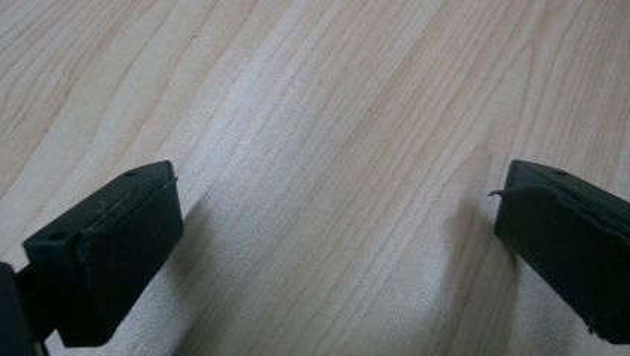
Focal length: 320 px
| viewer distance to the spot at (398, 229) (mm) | 96 |
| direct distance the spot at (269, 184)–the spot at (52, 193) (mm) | 69 |
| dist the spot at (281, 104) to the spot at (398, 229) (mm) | 58 |
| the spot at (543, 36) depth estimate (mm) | 126 |
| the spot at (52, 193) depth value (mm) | 102 |
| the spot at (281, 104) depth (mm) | 113 |
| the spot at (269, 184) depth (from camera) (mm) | 102 |
